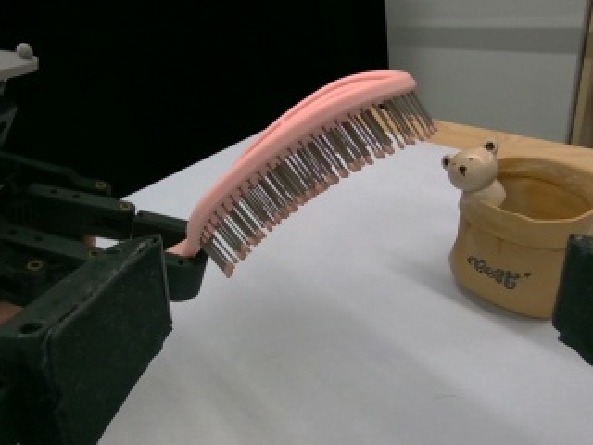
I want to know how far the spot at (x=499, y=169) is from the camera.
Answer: ~25.6 cm
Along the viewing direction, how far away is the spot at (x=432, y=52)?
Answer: ~151.0 cm
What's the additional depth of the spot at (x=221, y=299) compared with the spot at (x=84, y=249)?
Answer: ~14.9 cm
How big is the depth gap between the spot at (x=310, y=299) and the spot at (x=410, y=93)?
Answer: ~13.5 cm
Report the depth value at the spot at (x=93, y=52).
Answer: ~104.0 cm
